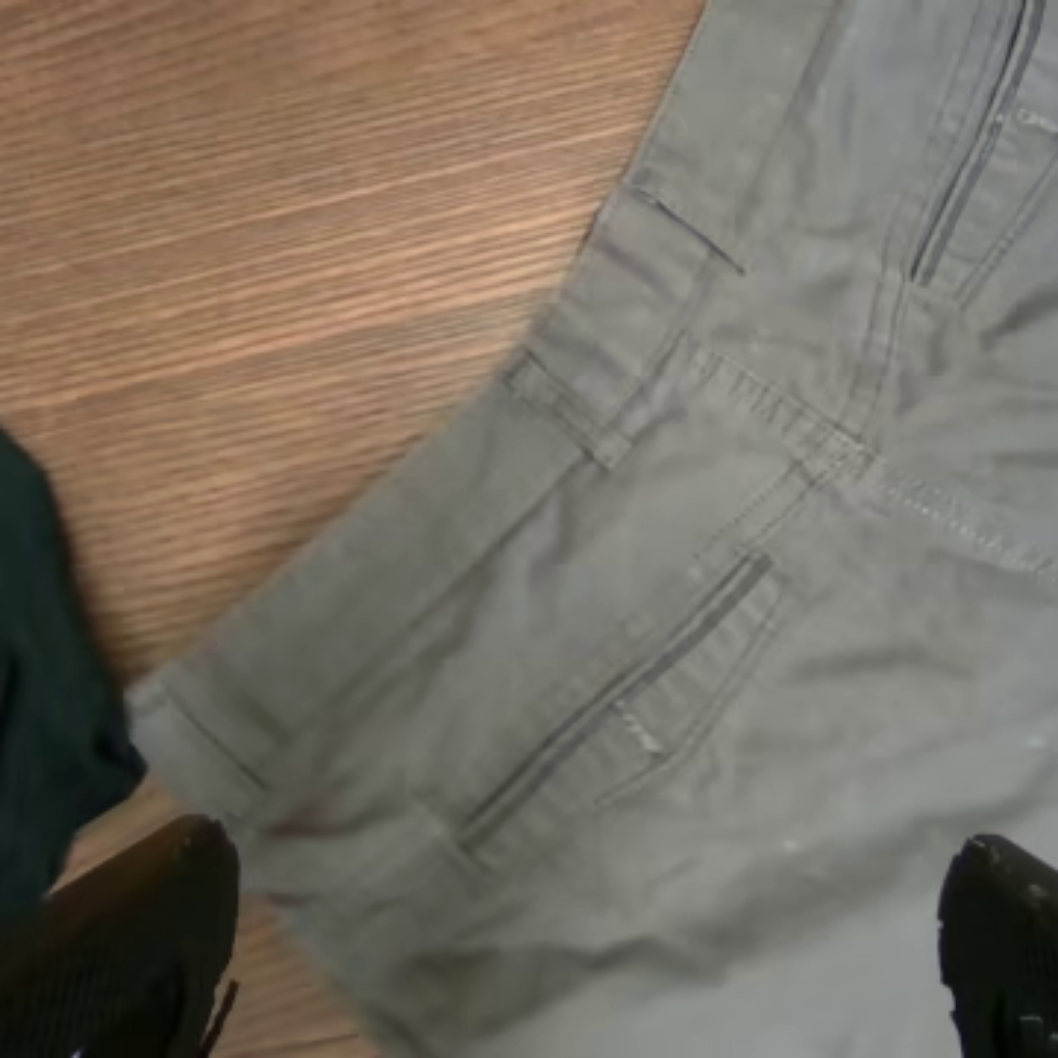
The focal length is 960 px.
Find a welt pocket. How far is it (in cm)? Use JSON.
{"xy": [630, 730], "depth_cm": 30.9}
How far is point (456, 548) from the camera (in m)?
0.307
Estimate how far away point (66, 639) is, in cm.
29.0
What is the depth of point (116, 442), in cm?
30.0
